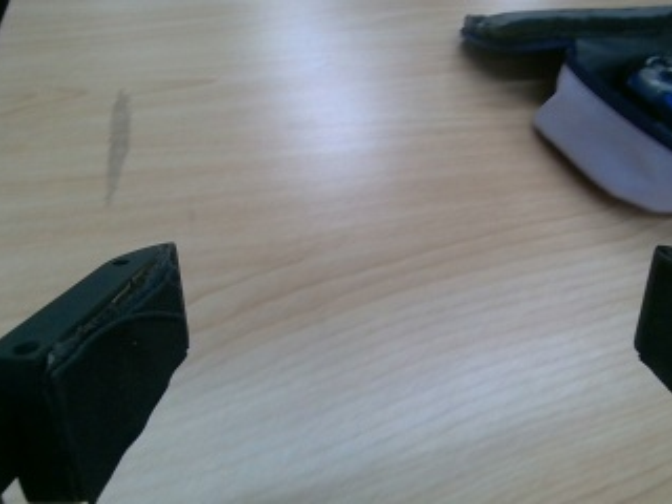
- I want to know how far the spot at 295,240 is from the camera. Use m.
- Roughly 0.202 m.
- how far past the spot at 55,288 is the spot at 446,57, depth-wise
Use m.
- Roughly 0.127 m.
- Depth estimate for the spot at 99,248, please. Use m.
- Roughly 0.195 m.
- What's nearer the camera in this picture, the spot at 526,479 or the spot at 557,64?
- The spot at 526,479.
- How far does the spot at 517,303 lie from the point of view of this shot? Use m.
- Roughly 0.185 m.
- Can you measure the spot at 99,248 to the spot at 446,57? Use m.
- Roughly 0.247 m.
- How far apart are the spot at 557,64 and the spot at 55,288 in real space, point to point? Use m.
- Roughly 0.330 m.
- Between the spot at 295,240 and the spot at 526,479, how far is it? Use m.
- Roughly 0.126 m.
